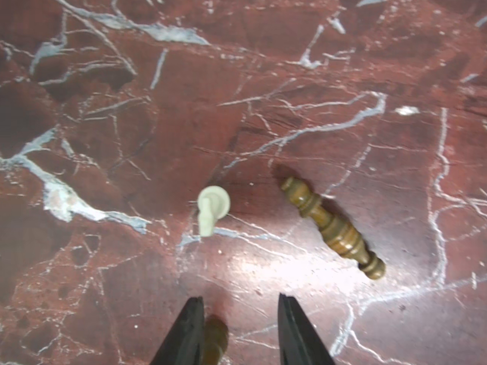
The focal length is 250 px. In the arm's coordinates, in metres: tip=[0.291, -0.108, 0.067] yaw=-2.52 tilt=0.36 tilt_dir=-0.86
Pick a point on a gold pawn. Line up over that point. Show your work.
Gold pawn: pixel (343, 237)
Going straight down, the gripper lands at: (243, 243)
Gap right in the image ~ 0.051 m
Gap up in the image ~ 0.011 m
Image right, in the arm's axes = (cos(yaw), sin(yaw)) = (cos(-2.52), sin(-2.52)) = (-0.813, -0.582)
Image up, in the arm's axes = (-sin(yaw), cos(yaw)) = (0.582, -0.813)
Move = gap right * image right + gap up * image up = 0.051 * (-0.813, -0.582) + 0.011 * (0.582, -0.813) = (-0.035, -0.039) m
Goal = tip + move = (0.291, -0.108) + (-0.035, -0.039) = (0.256, -0.147) m
Distance to move = sqrt((-0.035)**2 + (-0.039)**2) = 0.052 m
Lined up before the move (within 0.02 m)? 0.052 >= 0.02, so no
